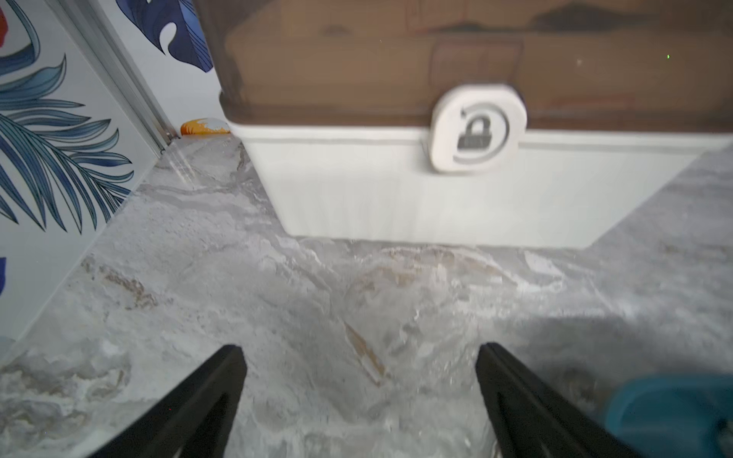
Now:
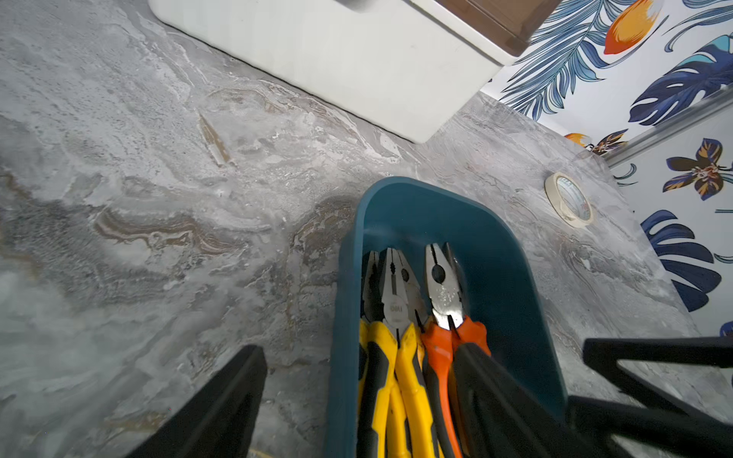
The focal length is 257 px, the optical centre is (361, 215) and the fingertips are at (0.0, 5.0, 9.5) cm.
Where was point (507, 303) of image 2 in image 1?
out of view
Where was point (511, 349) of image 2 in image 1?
out of view
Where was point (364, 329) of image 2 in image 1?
out of view
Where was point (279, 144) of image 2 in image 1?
[424, 324]
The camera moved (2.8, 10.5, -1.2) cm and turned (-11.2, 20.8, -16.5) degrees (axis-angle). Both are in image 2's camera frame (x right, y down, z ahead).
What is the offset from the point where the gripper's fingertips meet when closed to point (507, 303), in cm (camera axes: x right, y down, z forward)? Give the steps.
Match in image 1: out of view, so can't triangulate
Depth: about 21.8 cm
Right of the camera: about 12.4 cm
Down from the camera: about 7.0 cm
Offset = (right, down, depth) - fingertips = (12.4, 7.0, 21.8) - (0.0, 5.0, 9.5) = (12.4, 2.0, 12.3) cm
Between the fingers? no
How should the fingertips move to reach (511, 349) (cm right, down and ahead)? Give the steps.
Match in image 1: out of view, so can't triangulate
Depth: about 20.8 cm
Right of the camera: about 12.2 cm
Down from the camera: about 10.2 cm
Offset = (right, down, depth) - fingertips = (12.2, 10.2, 20.8) - (0.0, 5.0, 9.5) = (12.2, 5.2, 11.3) cm
Between the fingers? no
